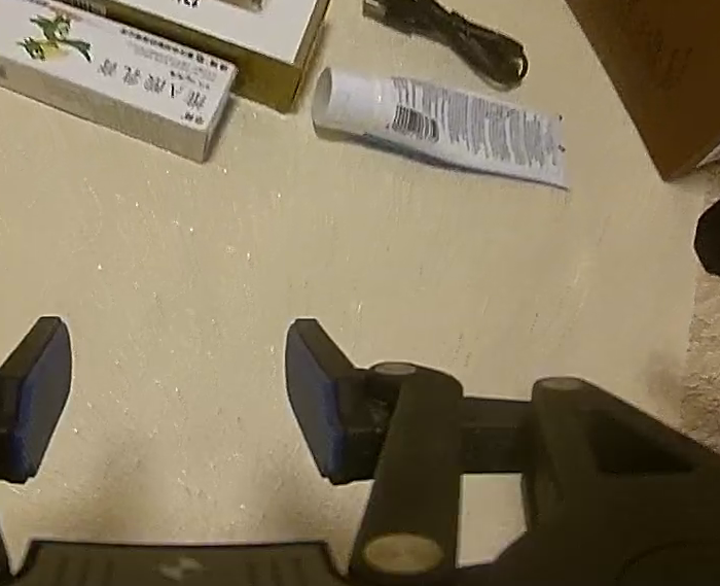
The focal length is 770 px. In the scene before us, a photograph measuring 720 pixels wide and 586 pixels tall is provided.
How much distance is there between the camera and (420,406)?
0.103 m

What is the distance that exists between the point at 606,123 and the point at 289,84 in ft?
0.622

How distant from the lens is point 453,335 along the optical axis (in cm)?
34.2

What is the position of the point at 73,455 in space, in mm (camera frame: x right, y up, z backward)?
(-106, -66, -277)

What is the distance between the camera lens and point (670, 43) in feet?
1.222

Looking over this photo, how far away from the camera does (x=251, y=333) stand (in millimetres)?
315

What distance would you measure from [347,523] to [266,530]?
0.032 metres

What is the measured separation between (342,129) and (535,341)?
0.133 m

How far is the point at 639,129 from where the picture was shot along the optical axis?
0.416m

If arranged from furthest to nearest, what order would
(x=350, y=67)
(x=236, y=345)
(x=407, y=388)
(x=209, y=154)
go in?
(x=350, y=67) → (x=209, y=154) → (x=236, y=345) → (x=407, y=388)

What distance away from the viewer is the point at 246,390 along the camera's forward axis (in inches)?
12.06

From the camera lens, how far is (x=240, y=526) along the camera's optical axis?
0.944 feet

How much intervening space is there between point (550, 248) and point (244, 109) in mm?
164

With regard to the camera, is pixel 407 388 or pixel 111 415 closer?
pixel 407 388

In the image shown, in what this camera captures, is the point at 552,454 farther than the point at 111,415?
No

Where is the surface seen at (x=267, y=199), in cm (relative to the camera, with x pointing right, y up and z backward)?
(-4.1, 4.2, -33.7)

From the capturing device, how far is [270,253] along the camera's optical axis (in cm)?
32.9
